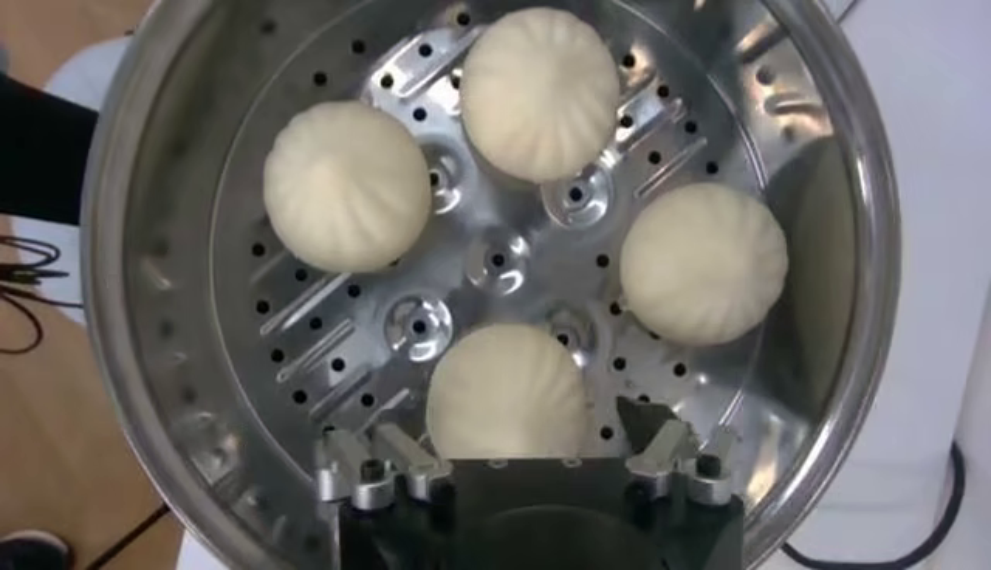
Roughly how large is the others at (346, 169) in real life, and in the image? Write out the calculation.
True size ≈ 7.3 cm
Endpoints: (346, 101), (346, 271)
Apparent size = 271 − 101 = 170 px
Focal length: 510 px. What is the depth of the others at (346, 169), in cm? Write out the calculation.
Distance from the camera = focal length × true size ÷ apparent size = 510 × 7.3 ÷ 170 = 21.9 cm
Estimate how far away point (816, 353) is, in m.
0.21
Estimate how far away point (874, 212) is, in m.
0.19
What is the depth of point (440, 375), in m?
0.25
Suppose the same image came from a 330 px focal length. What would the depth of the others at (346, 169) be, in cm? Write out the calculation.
Distance from the camera = focal length × true size ÷ apparent size = 330 × 7.3 ÷ 170 = 14.2 cm
